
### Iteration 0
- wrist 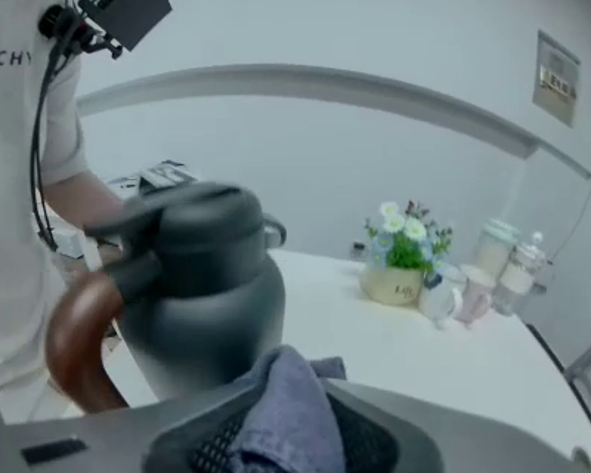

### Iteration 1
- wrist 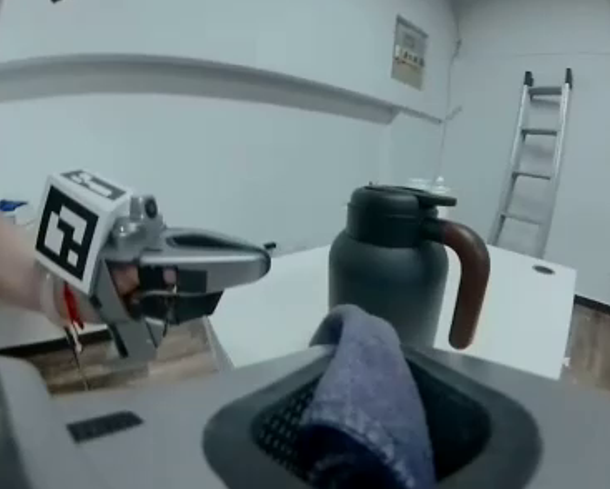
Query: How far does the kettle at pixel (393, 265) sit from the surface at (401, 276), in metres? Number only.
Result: 0.013
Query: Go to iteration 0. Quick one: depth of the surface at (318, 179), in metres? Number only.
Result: 1.505
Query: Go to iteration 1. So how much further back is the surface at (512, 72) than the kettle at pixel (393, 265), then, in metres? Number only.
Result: 1.223
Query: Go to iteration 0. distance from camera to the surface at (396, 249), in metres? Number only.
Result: 0.372
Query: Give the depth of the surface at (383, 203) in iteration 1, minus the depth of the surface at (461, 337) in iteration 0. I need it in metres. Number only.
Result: -0.130
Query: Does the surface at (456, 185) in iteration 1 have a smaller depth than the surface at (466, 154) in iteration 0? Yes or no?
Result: no
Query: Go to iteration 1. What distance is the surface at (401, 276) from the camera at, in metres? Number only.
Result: 0.206
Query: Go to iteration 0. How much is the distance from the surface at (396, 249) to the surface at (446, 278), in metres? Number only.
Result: 0.109
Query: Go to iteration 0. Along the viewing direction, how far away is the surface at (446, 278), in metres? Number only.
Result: 0.350
